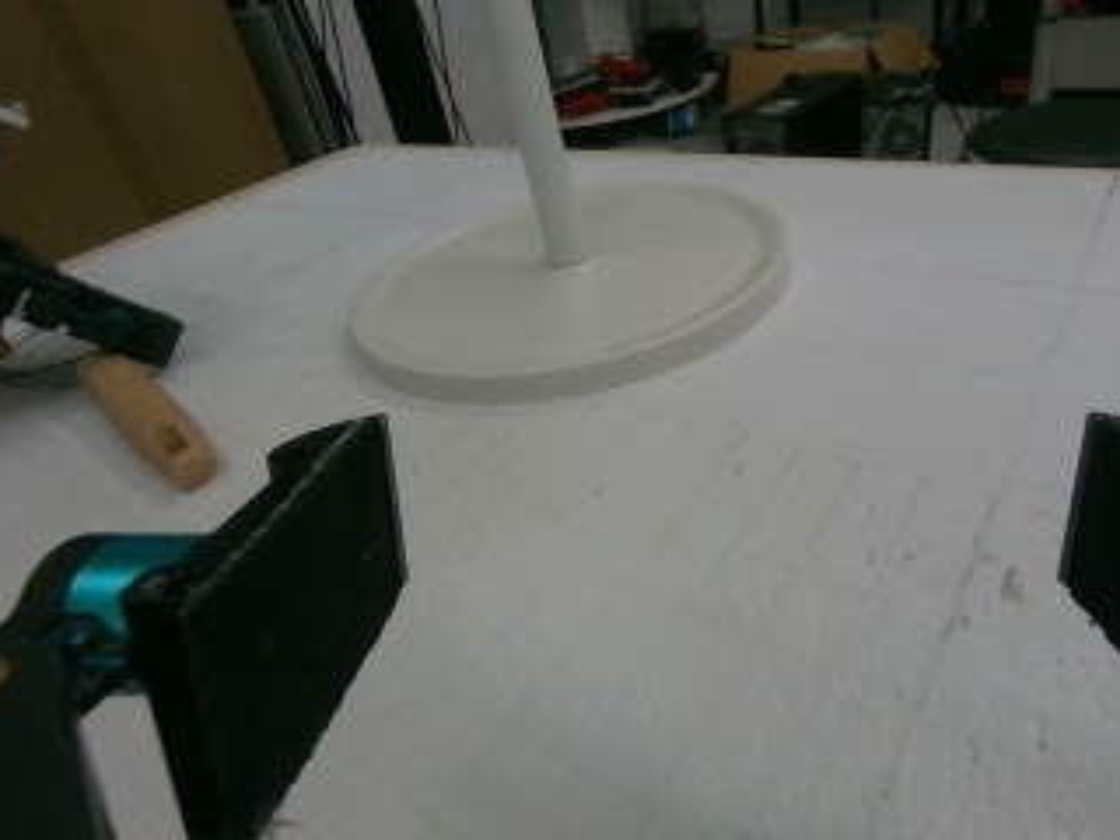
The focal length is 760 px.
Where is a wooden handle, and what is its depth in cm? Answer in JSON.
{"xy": [148, 414], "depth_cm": 29.0}
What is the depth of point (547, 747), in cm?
16.5
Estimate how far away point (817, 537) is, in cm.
20.5
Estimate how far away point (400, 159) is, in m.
0.628
